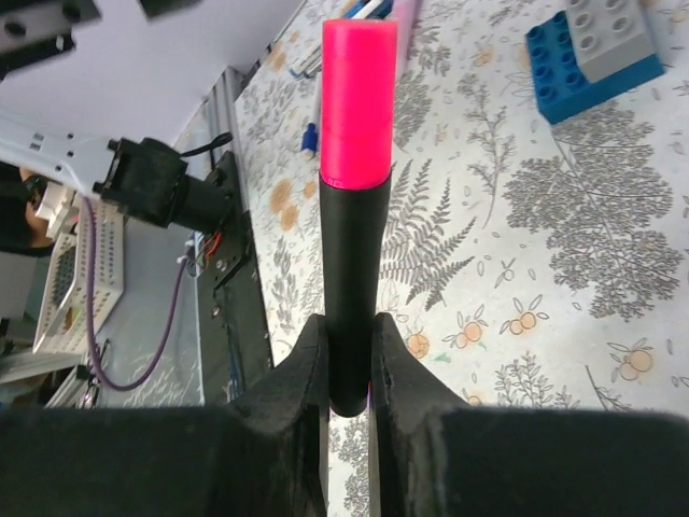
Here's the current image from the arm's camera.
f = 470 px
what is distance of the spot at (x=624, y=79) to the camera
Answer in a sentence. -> It's about 25.2 cm away.
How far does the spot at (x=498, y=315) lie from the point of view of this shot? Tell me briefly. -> About 28.0 cm from the camera.
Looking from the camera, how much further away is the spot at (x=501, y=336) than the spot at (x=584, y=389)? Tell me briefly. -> Roughly 4.2 cm farther from the camera.
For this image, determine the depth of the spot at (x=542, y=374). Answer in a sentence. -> That's 25.0 cm.
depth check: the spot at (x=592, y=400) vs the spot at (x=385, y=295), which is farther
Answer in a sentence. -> The more distant is the spot at (x=385, y=295).
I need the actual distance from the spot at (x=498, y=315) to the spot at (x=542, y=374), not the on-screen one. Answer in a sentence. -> My estimate is 4.4 cm.
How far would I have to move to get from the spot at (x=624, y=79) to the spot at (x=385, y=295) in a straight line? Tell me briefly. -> Somewhere around 20.4 cm.
